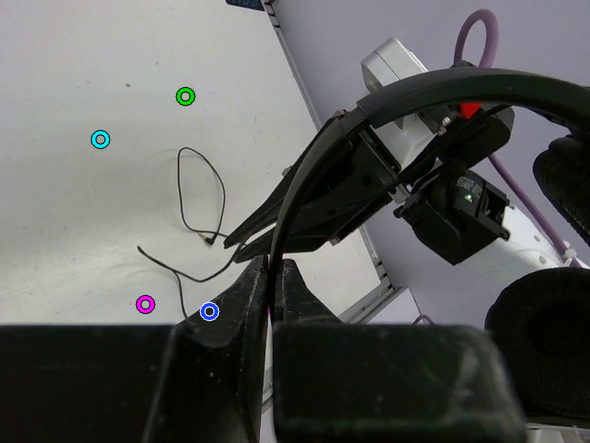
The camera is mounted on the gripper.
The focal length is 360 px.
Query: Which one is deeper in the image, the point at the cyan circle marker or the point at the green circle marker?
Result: The point at the green circle marker.
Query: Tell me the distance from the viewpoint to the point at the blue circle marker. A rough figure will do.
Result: 9 centimeters.
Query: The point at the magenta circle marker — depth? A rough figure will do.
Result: 47 centimeters.
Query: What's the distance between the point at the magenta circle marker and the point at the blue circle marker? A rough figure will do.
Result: 43 centimeters.
